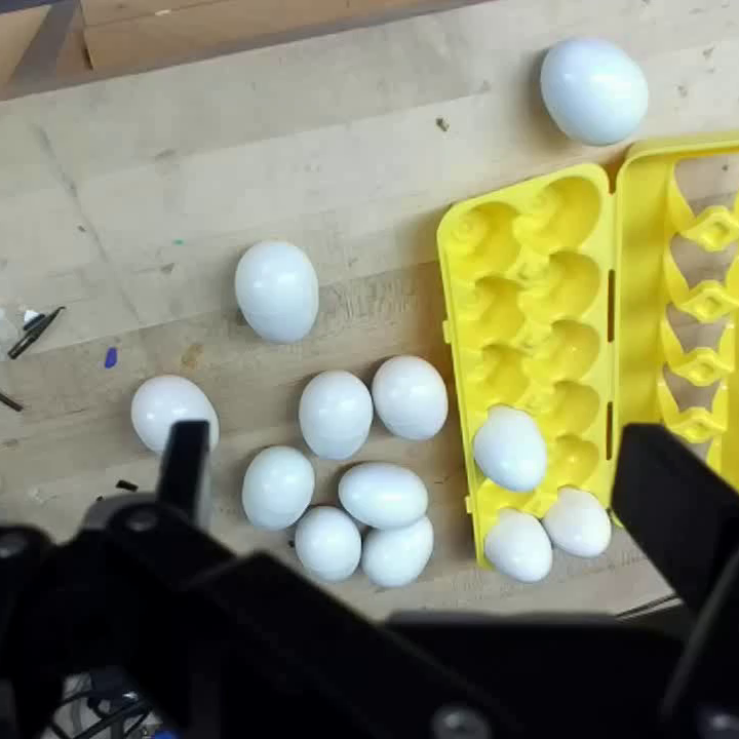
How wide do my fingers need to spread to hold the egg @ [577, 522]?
About 4.6 cm
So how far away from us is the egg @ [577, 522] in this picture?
About 52.9 cm
